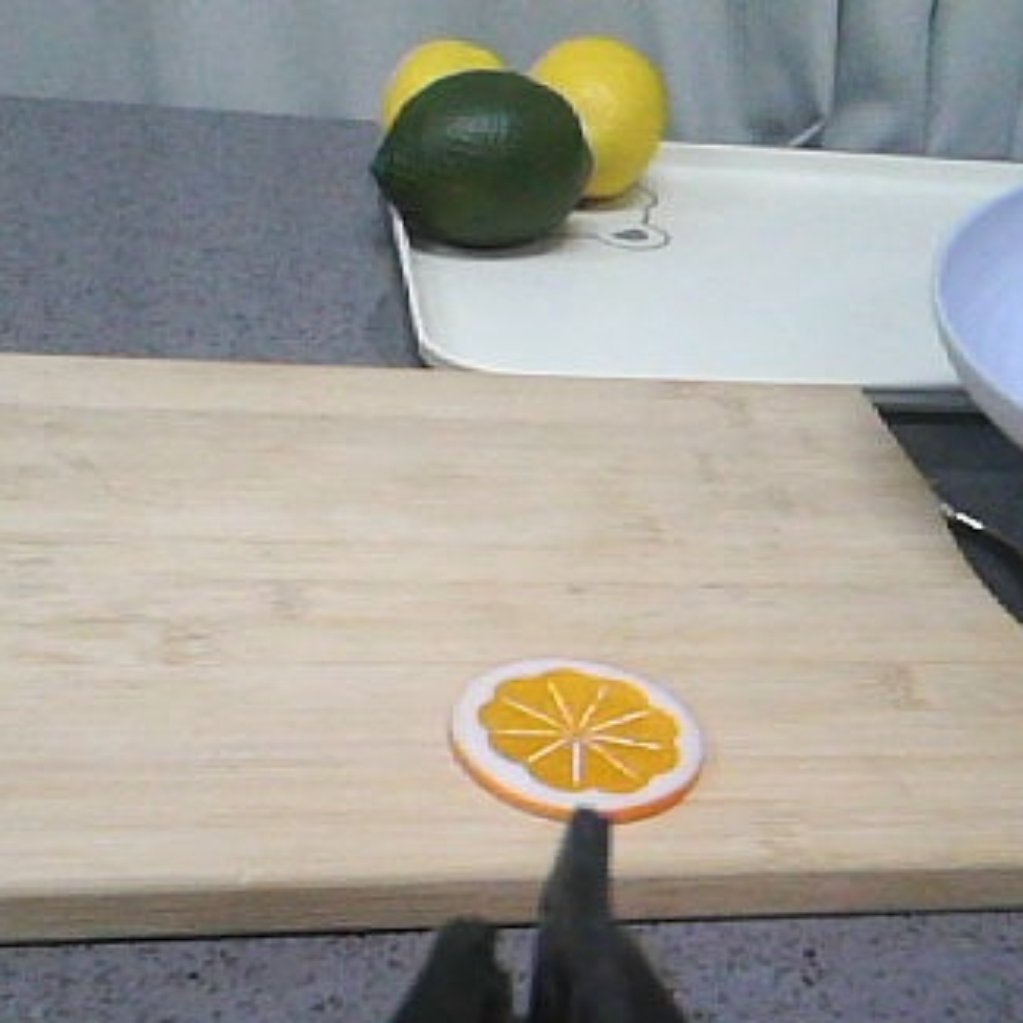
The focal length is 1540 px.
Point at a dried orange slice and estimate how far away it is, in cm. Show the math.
Pixel: (558, 738)
Opposite edges: (451, 733), (702, 745)
Size in the image = sqrt((702 - 451)^2 + (745 - 733)^2) = 251 px
Actual size ≈ 5.8 cm
Distance from the camera = focal length * actual size / size in the image = 1540 * 5.8 / 251 = 35.6 cm
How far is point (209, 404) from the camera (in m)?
0.470
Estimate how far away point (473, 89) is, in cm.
61.0
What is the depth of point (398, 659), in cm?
37.4
